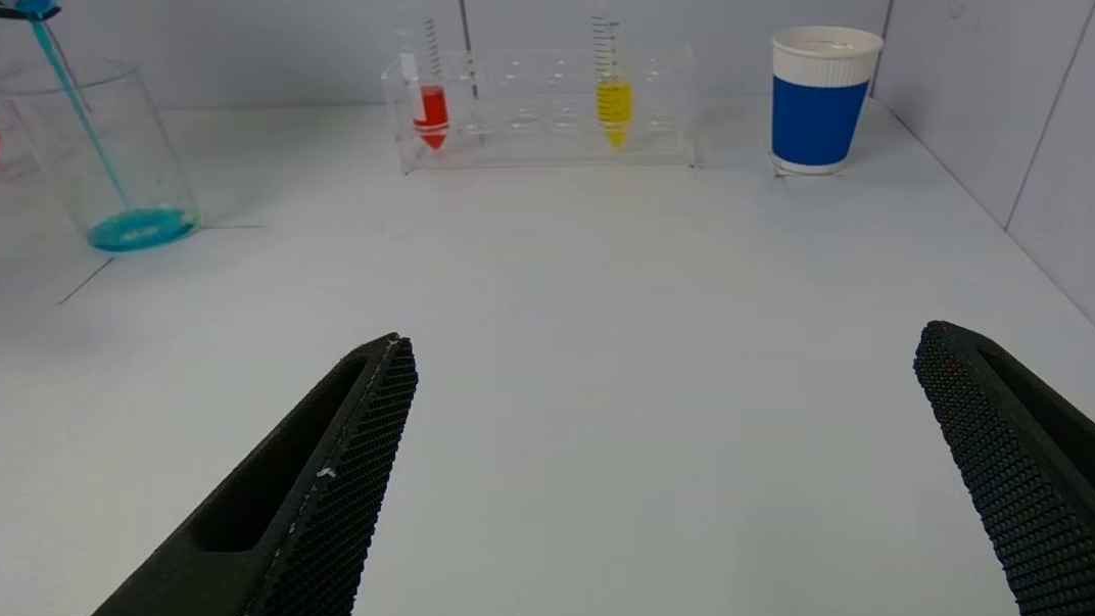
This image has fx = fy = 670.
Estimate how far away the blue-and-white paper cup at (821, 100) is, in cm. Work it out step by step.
Physical size: about 6.2 cm
Opposite edges: (773, 99), (862, 101)
Size in pixels = sqrt((862 - 773)^2 + (101 - 99)^2) = 89 px
Depth = focal length * physical size / size in pixels = 670 * 6.2 / 89 = 46.7 cm
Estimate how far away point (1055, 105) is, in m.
0.384
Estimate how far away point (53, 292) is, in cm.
40.4
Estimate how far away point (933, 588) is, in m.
0.236
